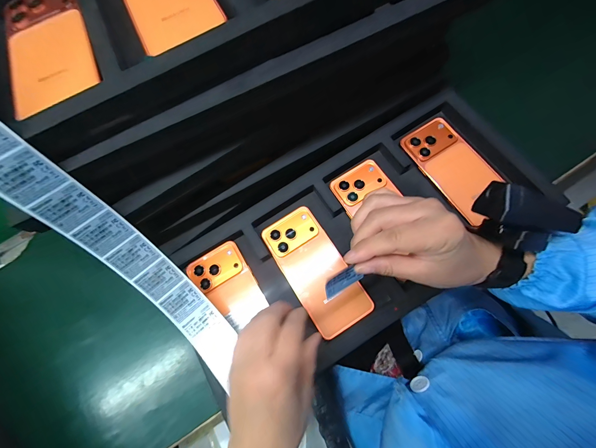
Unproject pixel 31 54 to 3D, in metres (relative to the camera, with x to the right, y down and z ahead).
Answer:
(-0.239, -0.152, 0.229)

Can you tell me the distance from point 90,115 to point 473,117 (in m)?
0.440

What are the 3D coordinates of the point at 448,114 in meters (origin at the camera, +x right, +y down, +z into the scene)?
(0.222, -0.161, 0.377)

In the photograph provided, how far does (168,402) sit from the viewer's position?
1.062 ft

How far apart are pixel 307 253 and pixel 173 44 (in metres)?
0.254

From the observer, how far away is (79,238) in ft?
0.798

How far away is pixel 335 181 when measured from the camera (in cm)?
36.1

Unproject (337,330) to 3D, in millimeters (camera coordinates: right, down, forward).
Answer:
(48, 128, 308)

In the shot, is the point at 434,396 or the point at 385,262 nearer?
the point at 385,262

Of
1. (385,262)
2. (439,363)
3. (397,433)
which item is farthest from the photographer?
(439,363)

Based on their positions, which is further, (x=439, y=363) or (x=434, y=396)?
(x=439, y=363)

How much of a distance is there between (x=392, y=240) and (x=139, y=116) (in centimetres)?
23.2

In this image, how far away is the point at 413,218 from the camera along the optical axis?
193 millimetres

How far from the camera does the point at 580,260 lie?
201 millimetres

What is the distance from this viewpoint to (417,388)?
0.260 m

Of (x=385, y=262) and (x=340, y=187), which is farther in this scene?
(x=340, y=187)

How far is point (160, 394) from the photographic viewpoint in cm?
32.4

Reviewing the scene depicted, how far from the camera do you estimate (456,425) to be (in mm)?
228

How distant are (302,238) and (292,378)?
0.179 metres

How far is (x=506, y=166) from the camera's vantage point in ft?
1.121

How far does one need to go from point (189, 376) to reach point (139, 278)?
0.150 meters

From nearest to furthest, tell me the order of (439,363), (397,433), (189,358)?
1. (397,433)
2. (439,363)
3. (189,358)

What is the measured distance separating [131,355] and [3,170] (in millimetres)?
265
